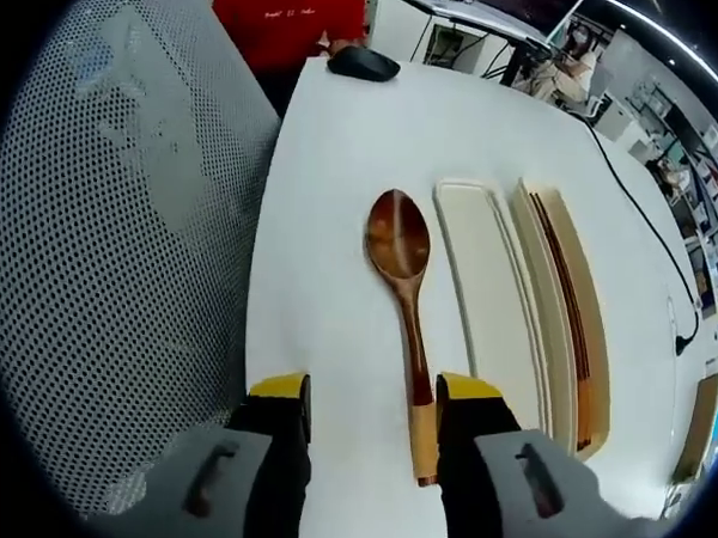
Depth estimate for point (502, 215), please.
About 7.2 inches.

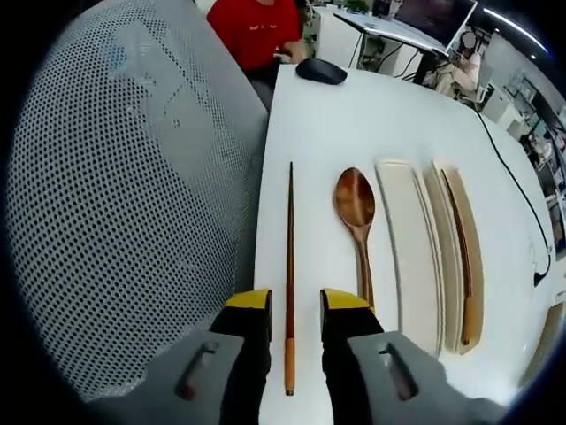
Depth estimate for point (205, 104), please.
About 5.3 inches.

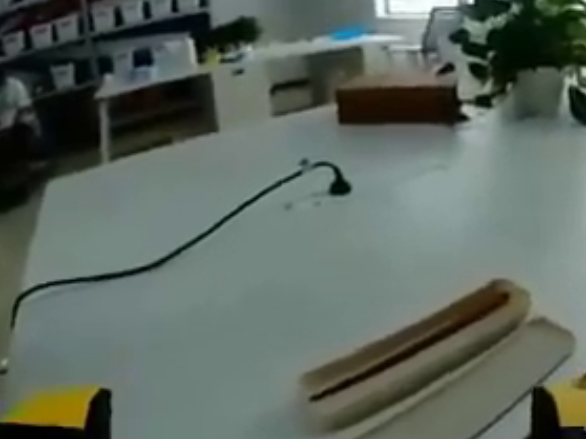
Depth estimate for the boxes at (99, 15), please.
About 187.1 inches.

